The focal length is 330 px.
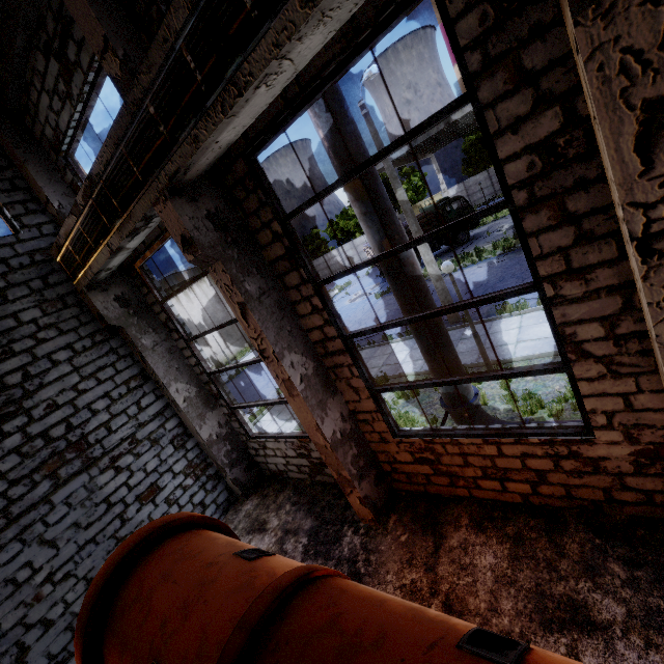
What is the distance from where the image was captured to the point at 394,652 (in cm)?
246

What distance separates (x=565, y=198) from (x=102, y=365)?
28.7ft

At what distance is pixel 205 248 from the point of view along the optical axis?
4.63 meters

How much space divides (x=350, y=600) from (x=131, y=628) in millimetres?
2967

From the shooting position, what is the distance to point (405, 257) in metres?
5.35

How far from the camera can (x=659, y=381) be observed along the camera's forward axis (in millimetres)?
3422

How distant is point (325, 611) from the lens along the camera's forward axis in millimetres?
2992

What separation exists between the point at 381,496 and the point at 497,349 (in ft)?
21.2

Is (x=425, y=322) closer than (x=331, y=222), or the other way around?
(x=425, y=322)

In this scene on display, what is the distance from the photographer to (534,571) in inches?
169

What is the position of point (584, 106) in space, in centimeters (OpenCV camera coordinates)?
(209, -187, 275)

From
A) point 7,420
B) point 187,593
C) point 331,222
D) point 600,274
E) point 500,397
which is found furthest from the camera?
point 331,222

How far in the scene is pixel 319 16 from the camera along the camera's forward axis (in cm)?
263

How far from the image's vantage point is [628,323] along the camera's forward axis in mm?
3316

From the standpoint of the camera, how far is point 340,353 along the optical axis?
5562 mm

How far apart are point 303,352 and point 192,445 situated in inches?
196

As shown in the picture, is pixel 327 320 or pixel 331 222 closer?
pixel 327 320

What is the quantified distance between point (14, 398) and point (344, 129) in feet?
25.1

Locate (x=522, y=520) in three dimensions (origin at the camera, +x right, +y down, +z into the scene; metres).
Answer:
(2.82, 2.79, 4.92)

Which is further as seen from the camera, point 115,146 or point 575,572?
point 115,146

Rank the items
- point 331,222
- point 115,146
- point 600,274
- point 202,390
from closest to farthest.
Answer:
1. point 600,274
2. point 115,146
3. point 202,390
4. point 331,222

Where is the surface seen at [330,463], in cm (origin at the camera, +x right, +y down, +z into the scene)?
(-3, 232, 587)

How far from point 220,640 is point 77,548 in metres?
5.32
